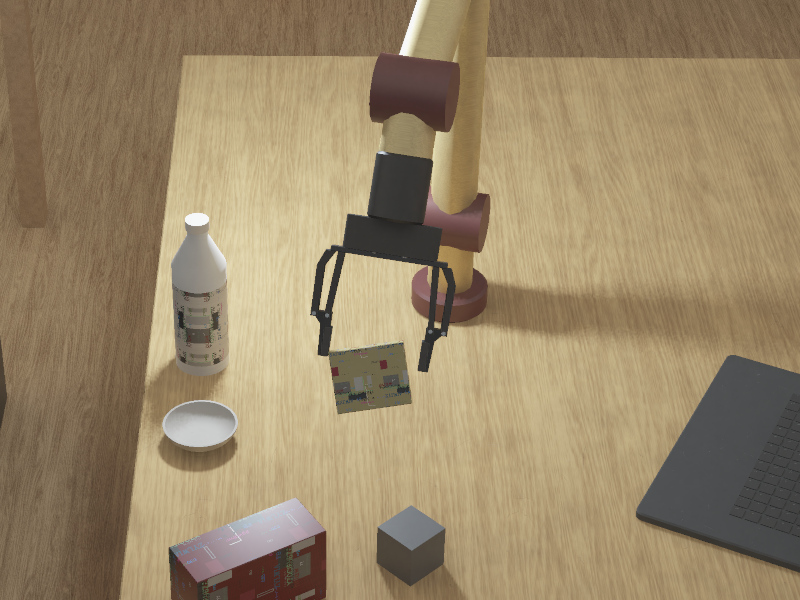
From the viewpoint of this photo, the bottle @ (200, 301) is 2.44m away.
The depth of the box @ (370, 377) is 2.17m.
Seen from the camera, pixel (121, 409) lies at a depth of 3.61m.
